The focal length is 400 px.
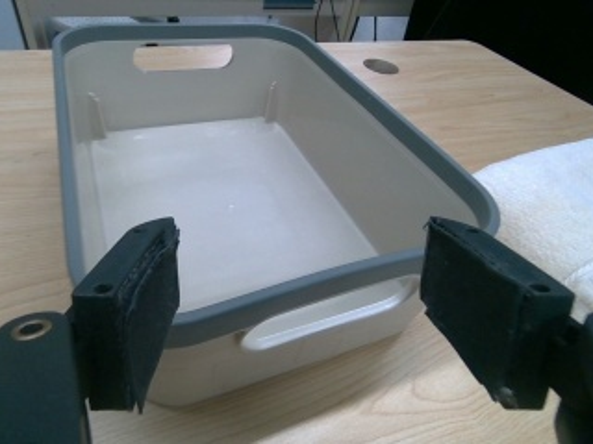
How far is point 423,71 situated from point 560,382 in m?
0.563

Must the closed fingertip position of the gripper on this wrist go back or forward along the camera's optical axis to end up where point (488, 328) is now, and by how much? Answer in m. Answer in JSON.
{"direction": "back", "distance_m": 0.033}

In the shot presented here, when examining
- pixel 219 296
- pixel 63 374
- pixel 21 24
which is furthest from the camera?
pixel 21 24

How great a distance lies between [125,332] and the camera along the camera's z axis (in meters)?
0.066

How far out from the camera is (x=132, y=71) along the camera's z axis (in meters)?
0.313

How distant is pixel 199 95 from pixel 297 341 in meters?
0.252

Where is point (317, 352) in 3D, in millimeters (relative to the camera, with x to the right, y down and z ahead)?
(10, 67, 208)

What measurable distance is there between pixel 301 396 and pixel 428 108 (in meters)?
0.388

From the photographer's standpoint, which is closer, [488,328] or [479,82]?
[488,328]

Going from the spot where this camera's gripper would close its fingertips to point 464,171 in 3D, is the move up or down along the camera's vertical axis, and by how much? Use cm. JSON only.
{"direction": "up", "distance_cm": 3.5}

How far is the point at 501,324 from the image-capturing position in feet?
0.253

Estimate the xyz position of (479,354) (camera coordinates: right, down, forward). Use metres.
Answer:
(0.036, 0.027, 0.084)

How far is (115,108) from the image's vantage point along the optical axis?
1.057 feet

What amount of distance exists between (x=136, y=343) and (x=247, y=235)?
0.684 feet

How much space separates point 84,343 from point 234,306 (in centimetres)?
7.3

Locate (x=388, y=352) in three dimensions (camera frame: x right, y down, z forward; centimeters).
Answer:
(5.2, 7.5, 23.5)

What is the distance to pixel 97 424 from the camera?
176 mm

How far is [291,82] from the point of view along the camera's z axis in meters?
0.358

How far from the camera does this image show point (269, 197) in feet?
1.025

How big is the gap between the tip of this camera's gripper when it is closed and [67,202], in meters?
0.103

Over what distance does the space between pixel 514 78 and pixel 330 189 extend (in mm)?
437

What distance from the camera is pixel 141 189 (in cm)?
29.1

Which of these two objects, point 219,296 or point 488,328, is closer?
point 488,328

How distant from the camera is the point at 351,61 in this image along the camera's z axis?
21.73 inches

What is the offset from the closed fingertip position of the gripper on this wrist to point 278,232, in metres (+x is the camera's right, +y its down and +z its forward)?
(-0.012, 0.000, 0.174)

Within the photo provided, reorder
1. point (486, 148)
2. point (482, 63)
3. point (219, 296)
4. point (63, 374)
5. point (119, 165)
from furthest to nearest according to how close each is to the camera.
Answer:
1. point (482, 63)
2. point (486, 148)
3. point (119, 165)
4. point (219, 296)
5. point (63, 374)

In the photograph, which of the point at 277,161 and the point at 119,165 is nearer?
the point at 119,165
